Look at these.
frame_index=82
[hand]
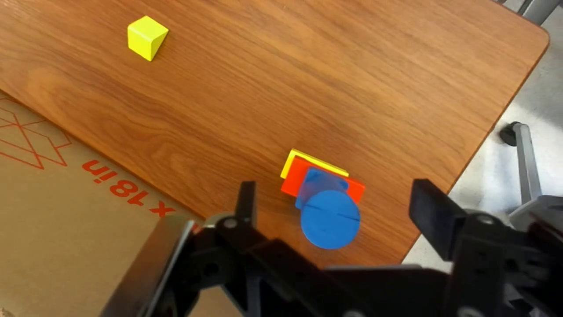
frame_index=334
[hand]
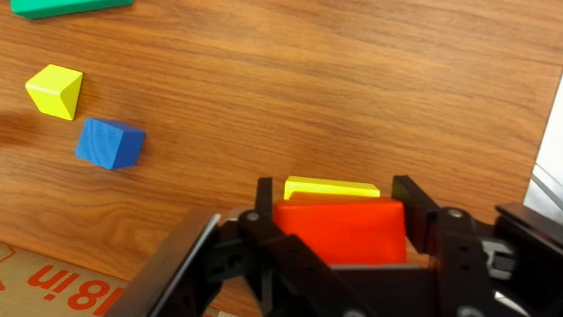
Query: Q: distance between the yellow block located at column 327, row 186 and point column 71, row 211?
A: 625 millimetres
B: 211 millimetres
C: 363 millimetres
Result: B
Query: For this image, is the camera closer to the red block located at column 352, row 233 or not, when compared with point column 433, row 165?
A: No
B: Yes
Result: B
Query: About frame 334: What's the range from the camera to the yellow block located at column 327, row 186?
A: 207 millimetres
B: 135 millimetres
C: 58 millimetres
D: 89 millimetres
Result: A
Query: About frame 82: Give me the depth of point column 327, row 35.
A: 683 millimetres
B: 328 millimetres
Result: B
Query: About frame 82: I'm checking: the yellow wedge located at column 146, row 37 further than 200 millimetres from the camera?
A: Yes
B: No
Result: A
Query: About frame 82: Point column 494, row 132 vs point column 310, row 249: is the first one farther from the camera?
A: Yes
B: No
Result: A
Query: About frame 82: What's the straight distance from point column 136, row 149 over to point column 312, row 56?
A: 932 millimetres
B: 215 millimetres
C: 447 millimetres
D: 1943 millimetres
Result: B
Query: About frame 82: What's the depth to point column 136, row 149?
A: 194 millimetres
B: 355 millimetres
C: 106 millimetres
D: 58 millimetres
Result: B
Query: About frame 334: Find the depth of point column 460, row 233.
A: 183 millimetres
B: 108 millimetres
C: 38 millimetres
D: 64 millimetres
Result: B
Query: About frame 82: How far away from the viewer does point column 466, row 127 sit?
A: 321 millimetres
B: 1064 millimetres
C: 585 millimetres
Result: A
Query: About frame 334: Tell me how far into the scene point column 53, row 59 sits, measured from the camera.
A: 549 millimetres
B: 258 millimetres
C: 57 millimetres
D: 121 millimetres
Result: B
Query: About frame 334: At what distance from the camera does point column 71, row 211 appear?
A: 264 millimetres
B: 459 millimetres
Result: A
